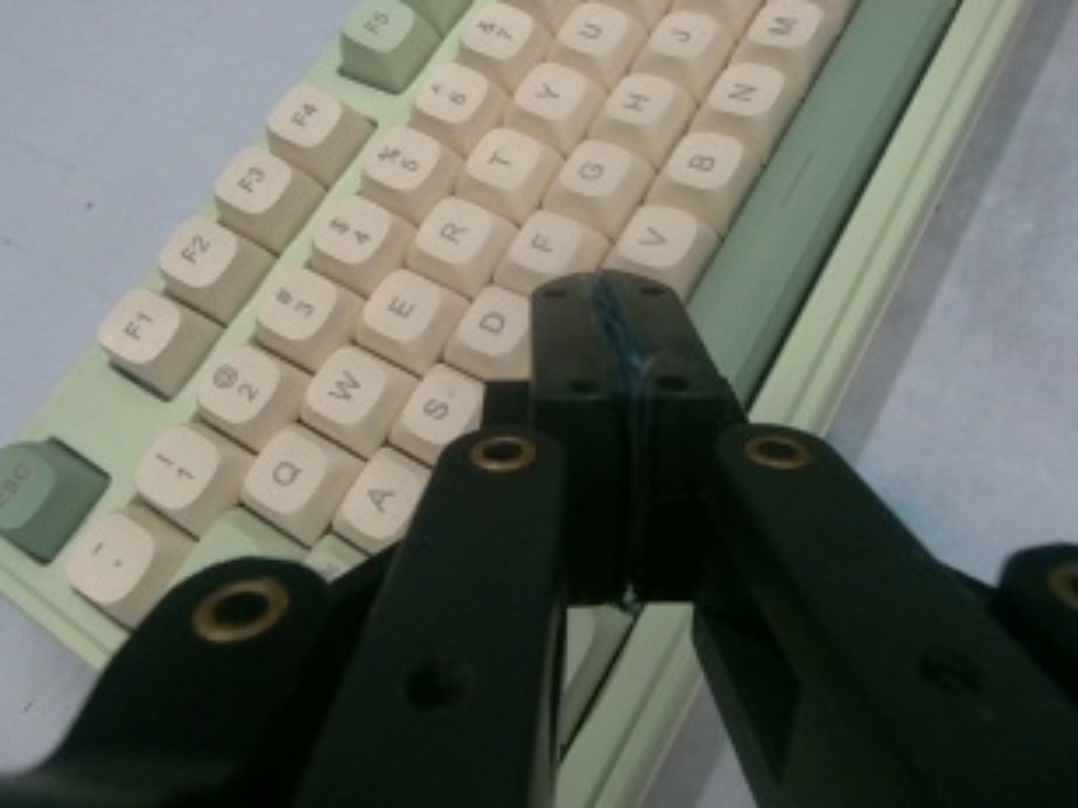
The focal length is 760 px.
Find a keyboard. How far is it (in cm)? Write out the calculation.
Location: (684, 127)
Edge pixels: (66, 375), (994, 72)
Size in pixels = sqrt((994 - 66)^2 + (375 - 72)^2) = 976 px
Physical size ≈ 20.6 cm
Depth = focal length * physical size / size in pixels = 760 * 20.6 / 976 = 16.0 cm
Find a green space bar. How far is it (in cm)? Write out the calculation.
Location: (785, 229)
Edge pixels: (774, 152), (857, 197)
Size in pixels = sqrt((857 - 774)^2 + (197 - 152)^2) = 94 px
Physical size ≈ 1.8 cm
Depth = focal length * physical size / size in pixels = 760 * 1.8 / 94 = 14.6 cm
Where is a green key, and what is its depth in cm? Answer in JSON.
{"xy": [33, 491], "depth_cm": 14.1}
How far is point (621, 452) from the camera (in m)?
0.087
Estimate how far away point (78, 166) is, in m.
0.239
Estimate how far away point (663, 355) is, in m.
0.092
